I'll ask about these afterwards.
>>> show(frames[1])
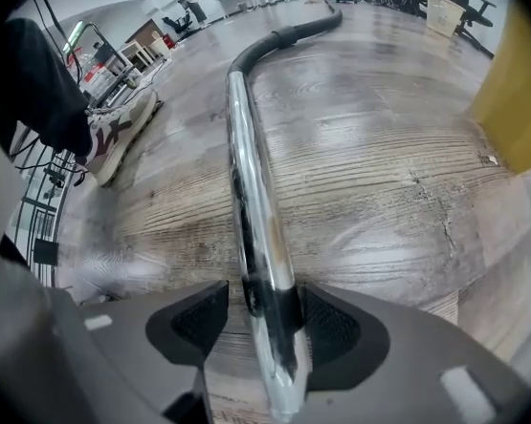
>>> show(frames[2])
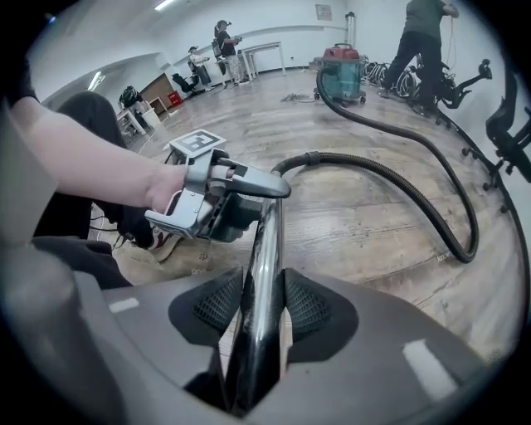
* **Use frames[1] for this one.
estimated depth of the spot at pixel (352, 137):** 12.5 cm
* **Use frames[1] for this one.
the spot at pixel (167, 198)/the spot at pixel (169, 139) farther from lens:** The spot at pixel (169, 139)
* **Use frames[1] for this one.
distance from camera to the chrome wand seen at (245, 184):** 11.1 cm
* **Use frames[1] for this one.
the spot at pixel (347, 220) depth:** 10.8 cm
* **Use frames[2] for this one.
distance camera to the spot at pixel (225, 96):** 161.6 cm
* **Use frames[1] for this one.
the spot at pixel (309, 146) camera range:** 13.5 cm
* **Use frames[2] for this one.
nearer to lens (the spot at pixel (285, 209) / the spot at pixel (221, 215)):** The spot at pixel (221, 215)
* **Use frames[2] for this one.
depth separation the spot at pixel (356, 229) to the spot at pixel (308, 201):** 7.3 cm
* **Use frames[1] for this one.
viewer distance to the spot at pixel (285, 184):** 13.1 cm
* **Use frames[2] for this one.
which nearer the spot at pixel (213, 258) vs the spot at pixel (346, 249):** The spot at pixel (346, 249)
